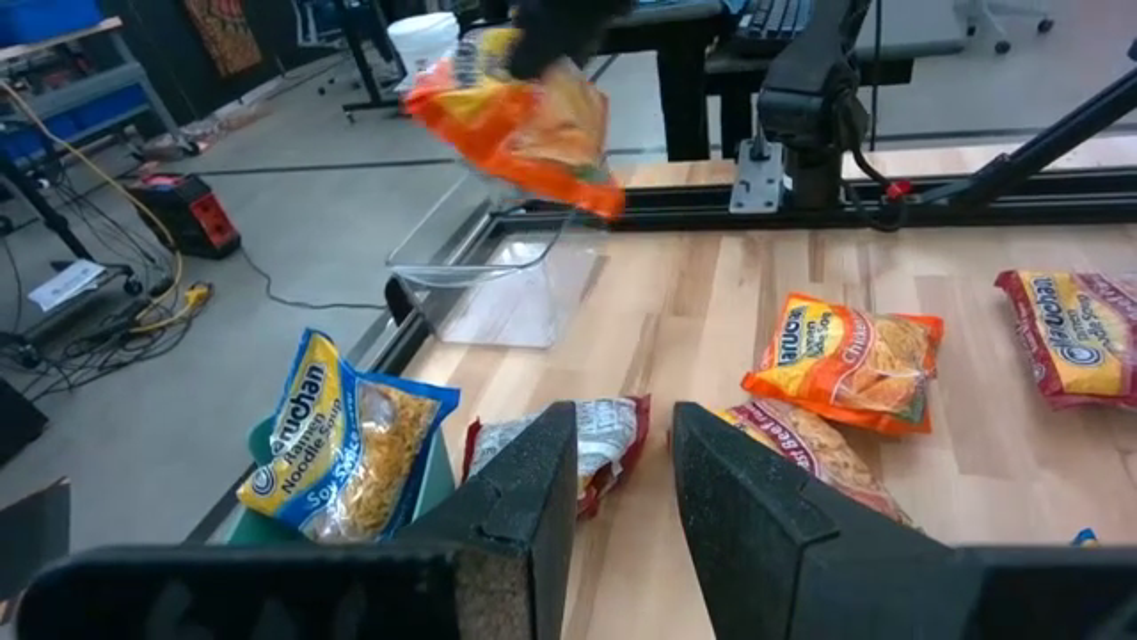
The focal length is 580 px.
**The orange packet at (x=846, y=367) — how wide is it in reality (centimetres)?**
The orange packet at (x=846, y=367) is roughly 11.0 centimetres across.

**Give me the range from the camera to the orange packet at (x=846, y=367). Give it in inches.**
From the lens, the orange packet at (x=846, y=367) is about 15.6 inches away.

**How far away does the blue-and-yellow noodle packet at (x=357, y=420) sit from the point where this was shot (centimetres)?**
The blue-and-yellow noodle packet at (x=357, y=420) sits 37.0 centimetres from the camera.

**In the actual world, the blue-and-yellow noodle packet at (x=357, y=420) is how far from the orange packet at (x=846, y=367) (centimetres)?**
The segment joining the blue-and-yellow noodle packet at (x=357, y=420) and the orange packet at (x=846, y=367) has a length of 33.1 centimetres.

